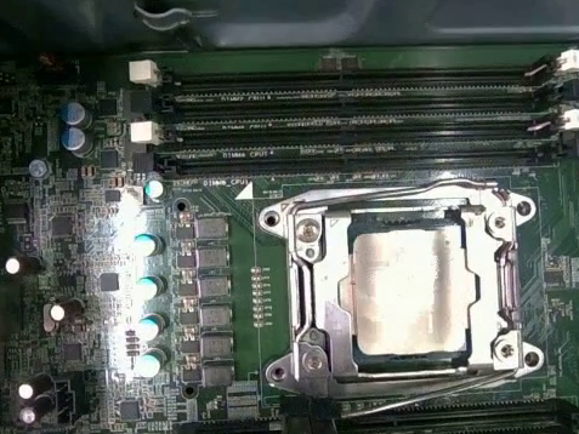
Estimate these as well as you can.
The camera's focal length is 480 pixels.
The actual distance between point (373, 252) and point (217, 156) is close to 65 mm.
The real-world distance between point (222, 146) and point (60, 216) is approximately 64 mm.
Point (481, 78) has a depth from the camera of 181 mm.
From the viewpoint of this photo, point (60, 216) is 171 mm away.
The camera is separated from point (130, 333) by 170 mm.
